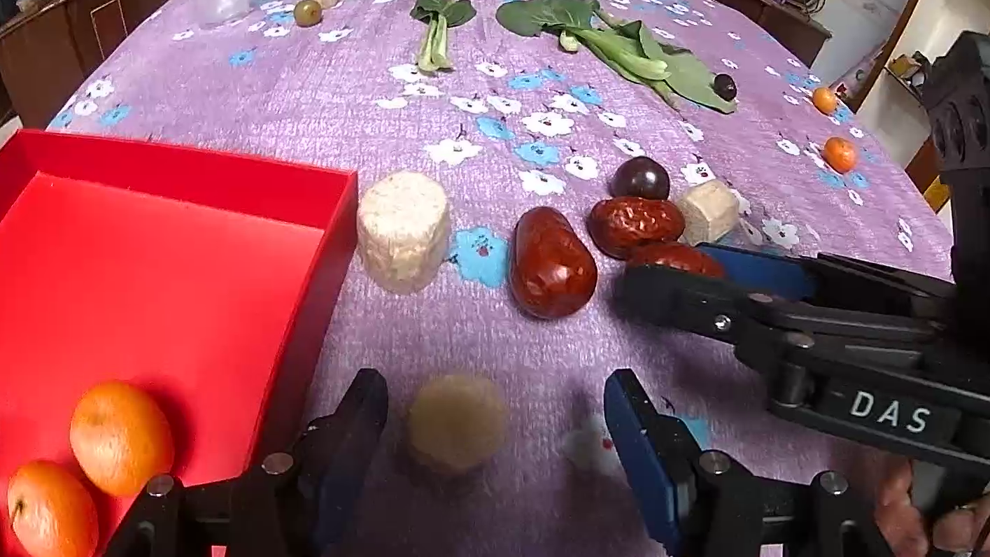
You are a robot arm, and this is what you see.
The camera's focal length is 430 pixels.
* **depth at the red tray:** 13.8 cm
* **the brown date @ <554, 274> est. width:** 3.0 cm
